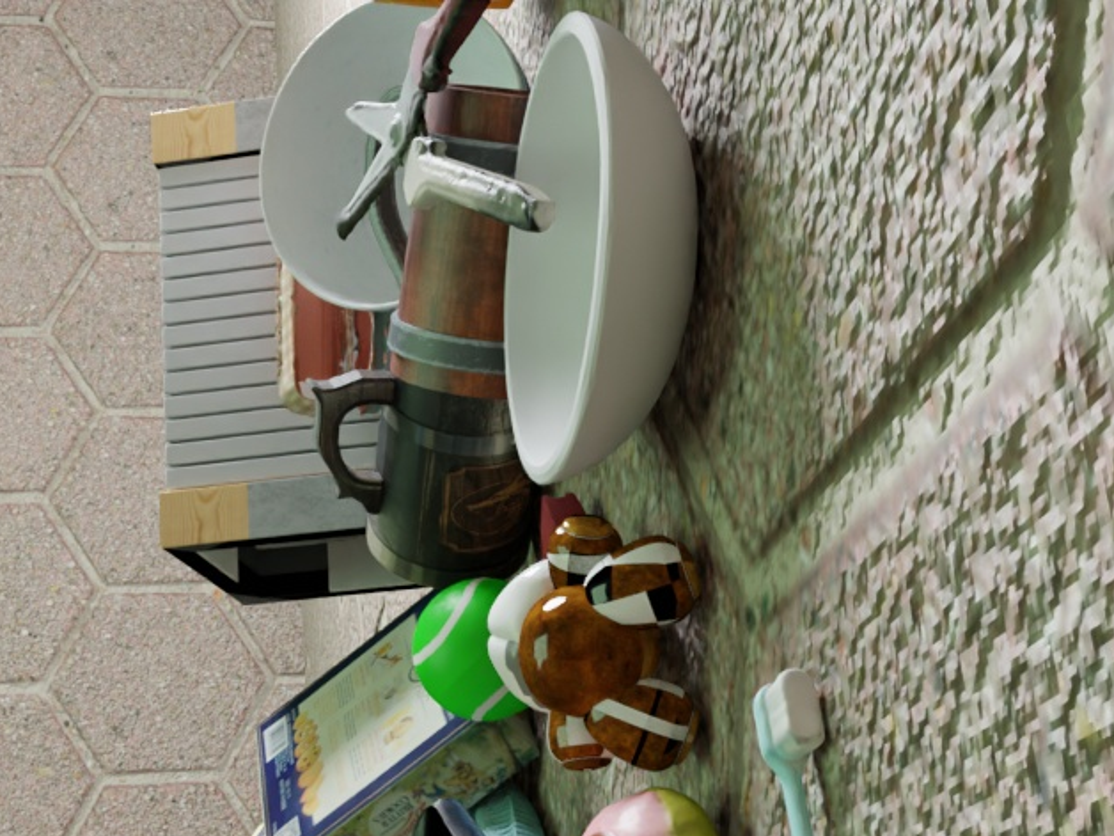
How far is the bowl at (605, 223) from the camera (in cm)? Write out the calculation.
Edge pixels: (581, 11), (552, 485)
Actual size ≈ 15.6 cm
Size in the image = sqrt((581 - 552)^2 + (485 - 11)^2) = 475 px
Focal length ≈ 1630 px
Depth = focal length * actual size / size in the image = 1630 * 15.6 / 475 = 53.5 cm
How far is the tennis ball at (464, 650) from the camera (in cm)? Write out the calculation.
Edge pixels: (454, 582), (480, 722)
Actual size ≈ 6.4 cm
Size in the image = sqrt((480 - 454)^2 + (722 - 582)^2) = 142 px
Depth = focal length * actual size / size in the image = 1630 * 6.4 / 142 = 73.5 cm
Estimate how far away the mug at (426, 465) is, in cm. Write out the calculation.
Edge pixels: (333, 482), (532, 482)
Actual size ≈ 9.2 cm
Size in the image = 532 - 333 = 199 px
Depth = focal length * actual size / size in the image = 1630 * 9.2 / 199 = 75.4 cm
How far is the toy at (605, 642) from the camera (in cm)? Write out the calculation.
Edge pixels: (592, 514), (592, 769)
Actual size ≈ 8.8 cm
Size in the image = 769 - 514 = 255 px
Depth = focal length * actual size / size in the image = 1630 * 8.8 / 255 = 56.3 cm
